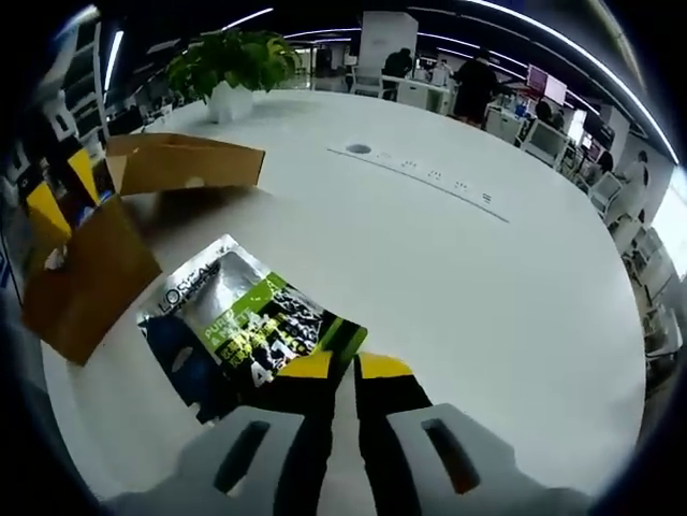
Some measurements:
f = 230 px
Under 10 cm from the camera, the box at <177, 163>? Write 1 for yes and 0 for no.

0

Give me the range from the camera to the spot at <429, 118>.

~58.3 cm

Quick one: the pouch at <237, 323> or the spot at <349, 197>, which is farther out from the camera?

the spot at <349, 197>

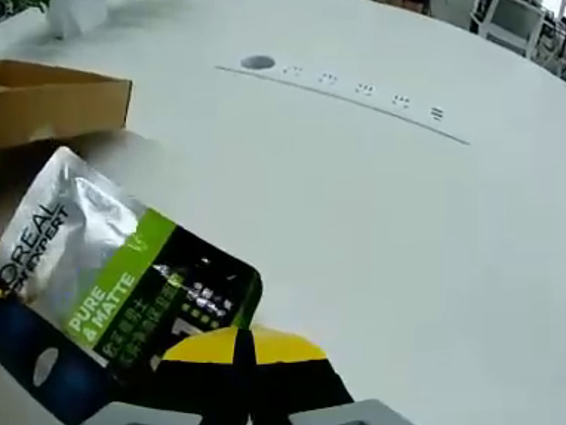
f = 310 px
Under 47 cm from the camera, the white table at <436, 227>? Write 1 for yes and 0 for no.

1

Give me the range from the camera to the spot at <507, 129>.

~29.5 cm

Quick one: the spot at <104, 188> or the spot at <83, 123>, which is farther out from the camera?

the spot at <83, 123>

